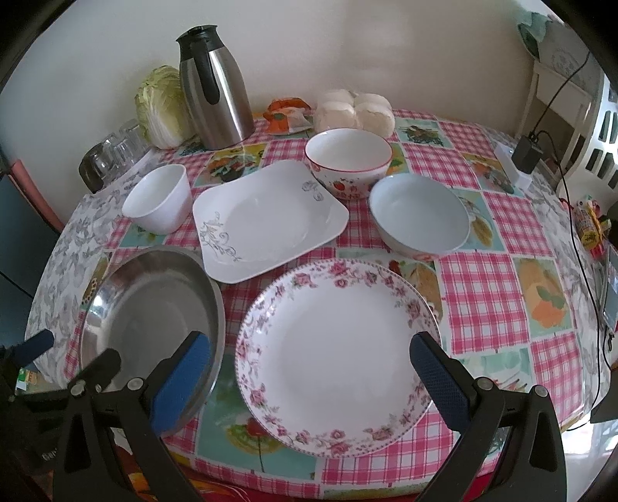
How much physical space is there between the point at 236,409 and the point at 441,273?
0.266m

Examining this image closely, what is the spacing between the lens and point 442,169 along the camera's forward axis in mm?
320

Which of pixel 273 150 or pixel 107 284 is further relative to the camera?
pixel 273 150

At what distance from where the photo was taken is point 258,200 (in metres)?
0.294

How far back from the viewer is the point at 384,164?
0.810ft

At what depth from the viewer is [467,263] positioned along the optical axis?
0.789ft

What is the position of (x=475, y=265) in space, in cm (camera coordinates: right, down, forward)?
(20.5, 0.0, 23.8)

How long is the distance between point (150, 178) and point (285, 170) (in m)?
0.232

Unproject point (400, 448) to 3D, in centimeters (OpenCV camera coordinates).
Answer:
(8.5, 16.8, 15.6)

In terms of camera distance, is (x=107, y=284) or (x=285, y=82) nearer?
(x=107, y=284)

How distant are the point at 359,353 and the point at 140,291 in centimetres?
29.5

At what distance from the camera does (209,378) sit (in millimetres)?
185

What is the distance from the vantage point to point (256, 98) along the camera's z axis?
1.589ft

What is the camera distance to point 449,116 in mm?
409

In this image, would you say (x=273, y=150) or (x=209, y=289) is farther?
(x=273, y=150)

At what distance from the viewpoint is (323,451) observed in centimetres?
14.3

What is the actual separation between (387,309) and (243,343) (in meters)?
0.140

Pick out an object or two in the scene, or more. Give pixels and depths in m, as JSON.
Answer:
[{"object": "thermos", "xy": [216, 89], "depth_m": 0.283}, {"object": "cabbage", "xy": [160, 106], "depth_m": 0.335}]
